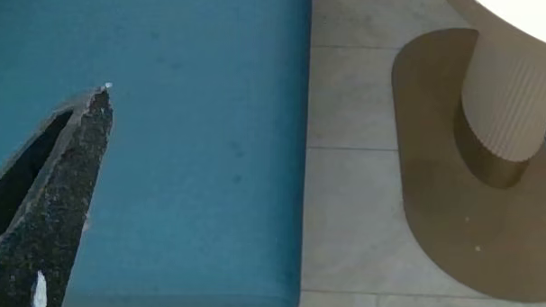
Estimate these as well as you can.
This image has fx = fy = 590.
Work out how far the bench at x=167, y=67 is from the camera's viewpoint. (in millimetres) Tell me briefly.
Its depth is about 728mm.
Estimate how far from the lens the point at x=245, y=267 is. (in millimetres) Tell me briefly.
Looks like 554mm.
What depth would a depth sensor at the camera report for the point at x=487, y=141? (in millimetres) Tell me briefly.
I'd estimate 1066mm.
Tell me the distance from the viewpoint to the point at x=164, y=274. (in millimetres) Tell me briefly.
Approximately 548mm.
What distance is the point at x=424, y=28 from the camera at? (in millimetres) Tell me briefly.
Maybe 1407mm.
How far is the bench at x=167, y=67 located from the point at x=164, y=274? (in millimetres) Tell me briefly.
Estimated: 285mm.
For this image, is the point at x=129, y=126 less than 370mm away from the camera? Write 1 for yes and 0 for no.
0
